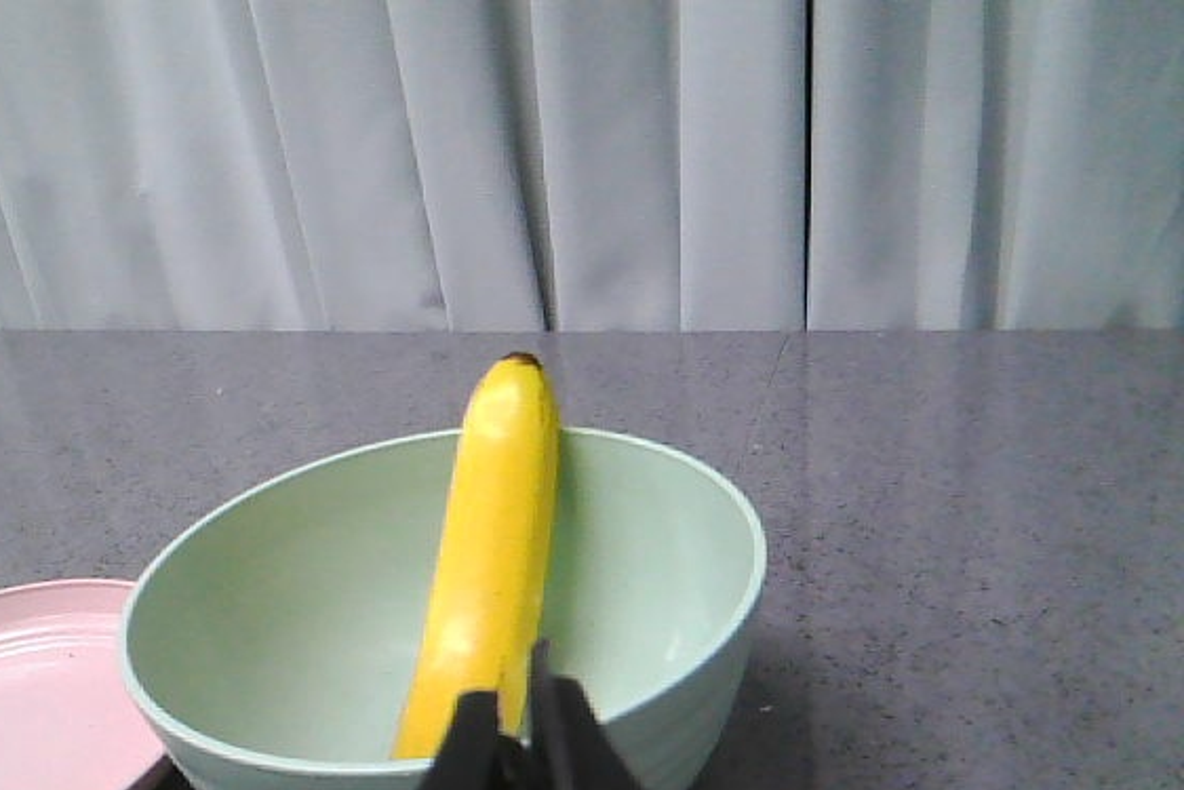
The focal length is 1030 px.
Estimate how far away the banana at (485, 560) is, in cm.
36.6
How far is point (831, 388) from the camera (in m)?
0.66
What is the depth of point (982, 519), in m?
0.49
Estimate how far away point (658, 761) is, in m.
0.27
